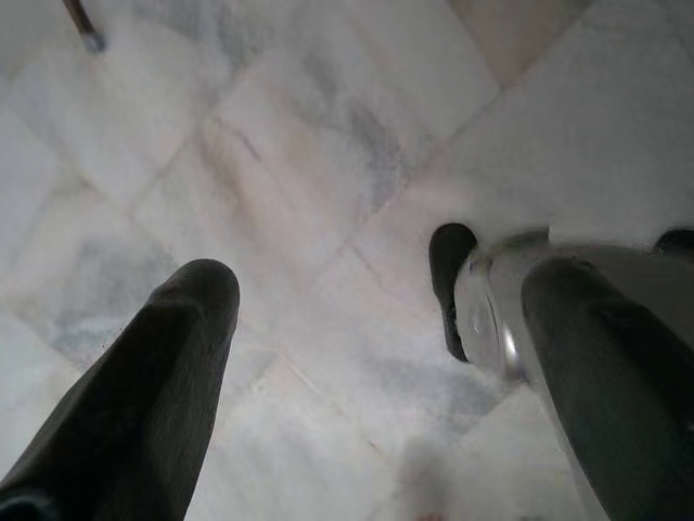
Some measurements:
Is the separation between point (550,499) and the camera under 0.89 m?
=> yes
Looking at this photo, what's the depth of point (146,259)? Reply in plain English.
=> Point (146,259) has a depth from the camera of 0.640 m.
How far does the camera sit from point (309,101)? Reply in plain English.
=> Seen from the camera, point (309,101) lies at a depth of 0.596 m.
Where along the depth axis is point (37,102), counting from the camera? Reply in plain English.
=> Along the camera's viewing axis, point (37,102) is 0.634 m out.
what depth is point (489,96) at
Reply in plain English.
=> The picture puts point (489,96) at a depth of 0.572 m.
Find the distance between point (392,478) and the camera. Reply in plain English.
=> The distance between the lens and point (392,478) is 0.632 m.
